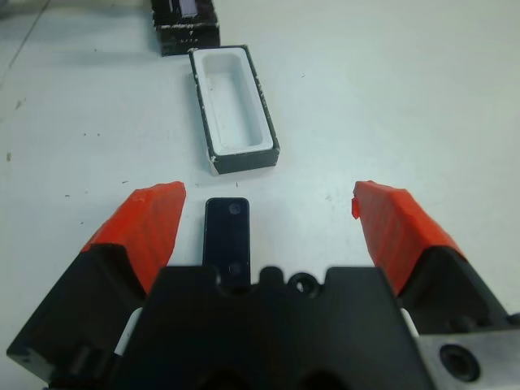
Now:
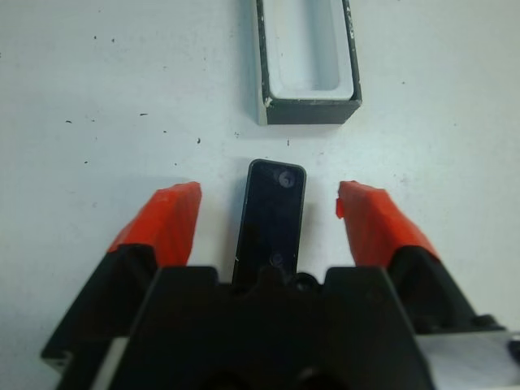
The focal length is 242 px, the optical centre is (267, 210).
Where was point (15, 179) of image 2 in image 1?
[26, 242]
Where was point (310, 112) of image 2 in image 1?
[246, 161]
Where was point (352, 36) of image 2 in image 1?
[266, 108]
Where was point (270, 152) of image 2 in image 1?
[223, 193]
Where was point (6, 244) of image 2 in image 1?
[18, 293]
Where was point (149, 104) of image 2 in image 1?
[129, 173]
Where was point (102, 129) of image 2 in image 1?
[94, 196]
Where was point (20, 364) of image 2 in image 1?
out of view
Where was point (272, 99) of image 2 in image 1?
[216, 156]
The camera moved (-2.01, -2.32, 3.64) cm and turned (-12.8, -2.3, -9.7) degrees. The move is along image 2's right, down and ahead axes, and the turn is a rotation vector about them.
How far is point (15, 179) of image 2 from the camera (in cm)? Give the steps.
Same point in image 1: (26, 242)
Lens distortion: too large to triangulate
Depth by eye: about 10.9 cm
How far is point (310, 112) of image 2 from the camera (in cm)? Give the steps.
Same point in image 1: (246, 161)
Lens distortion: small
Without the rotation = (246, 161) rotated by (12.8, 2.3, 9.7) degrees = (269, 99)
Shift in x = 269 - 310 = -41 px
Pixels from centre = 269 - 267 = 2 px
Depth = (focal length * move right - pixels from centre * move ahead) / shift = (242 * (-2.01) - 2 * 3.64) / (-41) = (-486.42 - 7.28) / (-41) = -493.7 / (-41) = 12.0 cm
